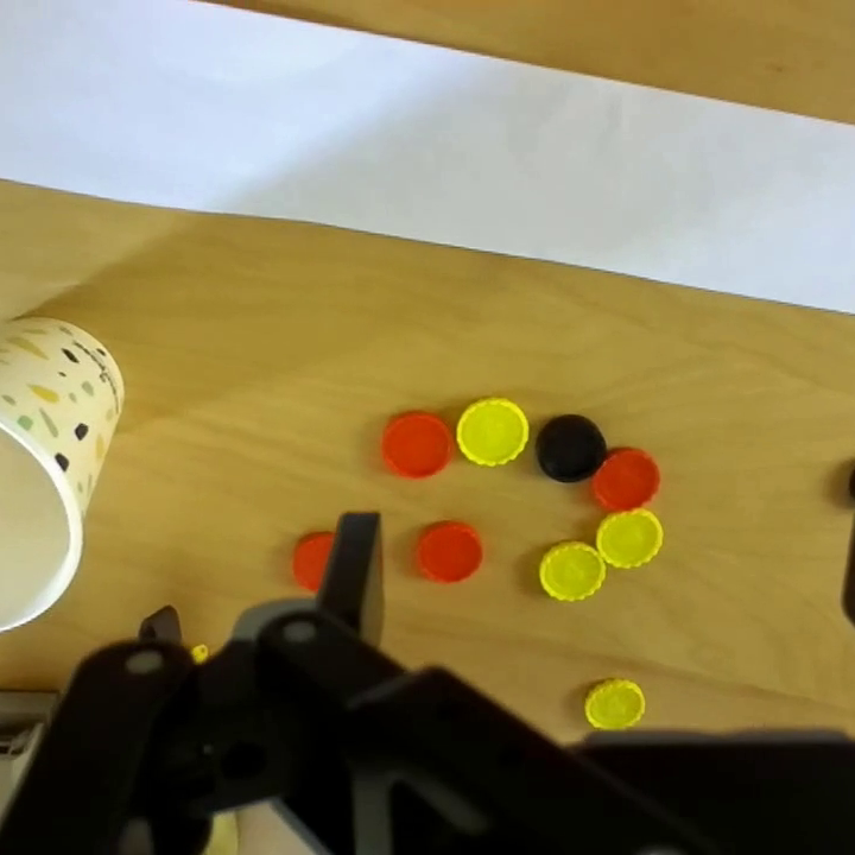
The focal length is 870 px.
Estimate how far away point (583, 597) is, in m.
0.445
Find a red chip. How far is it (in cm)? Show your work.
Position in the image: (627, 479)
Edges: (602, 505), (649, 458)
Size in pixels = √((649 − 602)² + (505 − 458)²) = 66 px
Physical size ≈ 3.2 cm
Depth = focal length × physical size / size in pixels = 870 × 3.2 / 66 = 42.2 cm
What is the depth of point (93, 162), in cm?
33.4
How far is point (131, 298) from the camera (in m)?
0.359
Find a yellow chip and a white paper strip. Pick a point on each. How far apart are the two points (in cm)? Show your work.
Yellow chip: at (627, 542), depth ≈ 42.4 cm
White paper strip: at (163, 102), depth ≈ 32.6 cm
Offset across the image ≈ 26.2 cm
Depth offset = 42.4 − 32.6 = 9.8 cm
Straight-line distance = √(offset across the image² + depth offset²) = √(26.2² + 9.8²) = 28.0 cm
